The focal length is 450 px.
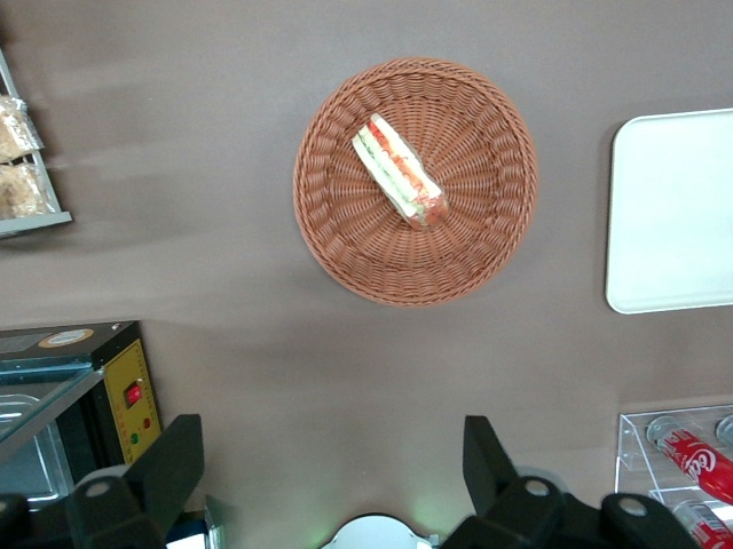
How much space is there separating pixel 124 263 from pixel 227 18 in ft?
1.128

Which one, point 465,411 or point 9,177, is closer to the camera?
point 9,177

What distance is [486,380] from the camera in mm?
660

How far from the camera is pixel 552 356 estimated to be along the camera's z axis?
0.651m

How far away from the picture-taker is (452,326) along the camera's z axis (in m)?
0.637

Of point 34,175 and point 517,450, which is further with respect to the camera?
point 517,450

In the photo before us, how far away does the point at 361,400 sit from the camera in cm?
66.5

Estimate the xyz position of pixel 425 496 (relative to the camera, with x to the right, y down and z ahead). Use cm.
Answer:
(9.0, 34.8, 71.0)

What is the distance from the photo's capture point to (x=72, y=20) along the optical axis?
52.9cm

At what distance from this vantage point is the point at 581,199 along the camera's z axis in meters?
0.594

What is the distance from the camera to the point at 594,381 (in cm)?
66.3

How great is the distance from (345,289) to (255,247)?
0.442 feet

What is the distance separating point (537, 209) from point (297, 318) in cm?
36.3

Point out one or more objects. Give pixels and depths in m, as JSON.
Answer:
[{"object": "tray", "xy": [670, 205], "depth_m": 0.596}, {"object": "basket", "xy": [344, 229], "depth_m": 0.586}, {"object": "sandwich", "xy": [397, 168], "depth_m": 0.485}]

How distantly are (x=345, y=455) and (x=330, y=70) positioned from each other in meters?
0.552

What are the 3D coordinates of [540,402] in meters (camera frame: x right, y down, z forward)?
(0.258, 0.184, 0.670)

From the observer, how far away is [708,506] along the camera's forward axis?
0.697m

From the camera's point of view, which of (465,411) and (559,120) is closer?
(559,120)
